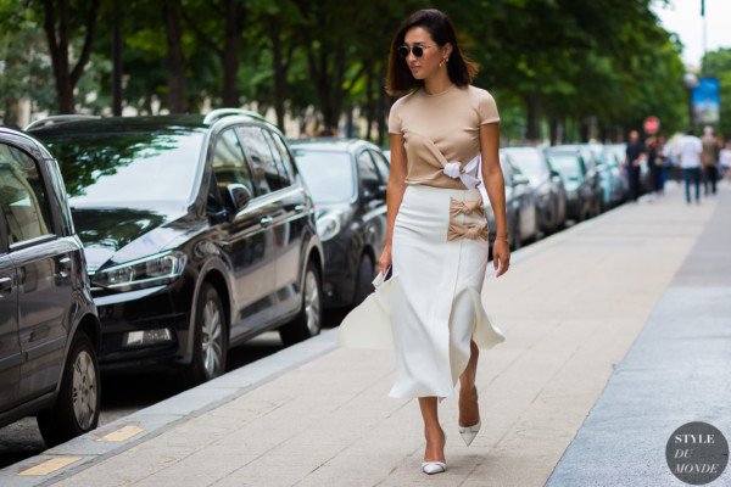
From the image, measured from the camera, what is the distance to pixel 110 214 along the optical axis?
997 centimetres

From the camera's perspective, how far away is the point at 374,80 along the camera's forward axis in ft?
155

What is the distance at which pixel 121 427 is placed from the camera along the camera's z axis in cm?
787

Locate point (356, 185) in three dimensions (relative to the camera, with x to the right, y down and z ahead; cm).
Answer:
(-8, -51, 1495)

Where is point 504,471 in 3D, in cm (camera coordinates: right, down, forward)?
(54, 88, 654)

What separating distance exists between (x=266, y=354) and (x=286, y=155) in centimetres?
159

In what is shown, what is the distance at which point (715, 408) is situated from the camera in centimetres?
783

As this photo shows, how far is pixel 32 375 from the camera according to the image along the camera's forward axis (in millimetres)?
7375

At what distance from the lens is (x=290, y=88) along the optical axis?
52.4 metres

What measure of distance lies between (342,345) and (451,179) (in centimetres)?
79

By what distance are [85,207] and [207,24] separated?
18.7 meters

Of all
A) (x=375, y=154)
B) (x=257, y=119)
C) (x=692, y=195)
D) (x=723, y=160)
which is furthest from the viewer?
(x=723, y=160)

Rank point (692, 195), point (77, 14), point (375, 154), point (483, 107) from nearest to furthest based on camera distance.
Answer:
point (483, 107)
point (375, 154)
point (77, 14)
point (692, 195)

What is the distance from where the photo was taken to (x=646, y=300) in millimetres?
13992

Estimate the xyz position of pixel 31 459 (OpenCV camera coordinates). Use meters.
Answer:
(-1.41, 0.91, 7.16)

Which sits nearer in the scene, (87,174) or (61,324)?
(61,324)

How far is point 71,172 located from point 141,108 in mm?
33080

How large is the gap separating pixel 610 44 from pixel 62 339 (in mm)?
27561

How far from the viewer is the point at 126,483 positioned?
6.50 m

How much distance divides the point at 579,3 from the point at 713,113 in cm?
4266

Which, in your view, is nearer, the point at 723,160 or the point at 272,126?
the point at 272,126

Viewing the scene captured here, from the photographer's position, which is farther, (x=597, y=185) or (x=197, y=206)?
(x=597, y=185)

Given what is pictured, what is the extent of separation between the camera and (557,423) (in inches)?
304
